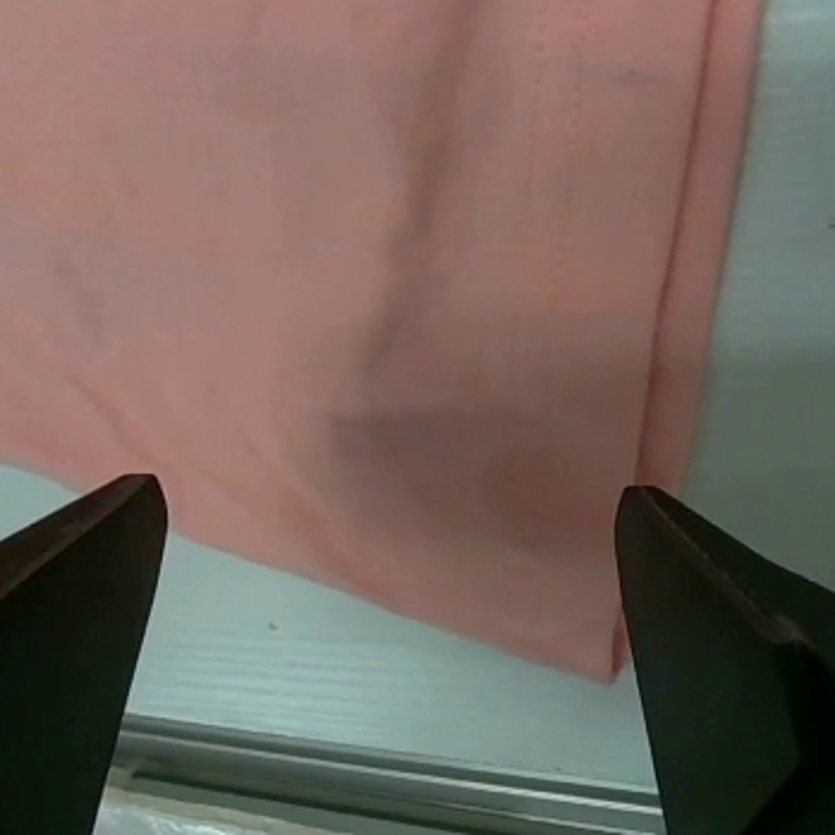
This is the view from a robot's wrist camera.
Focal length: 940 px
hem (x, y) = (584, 577)
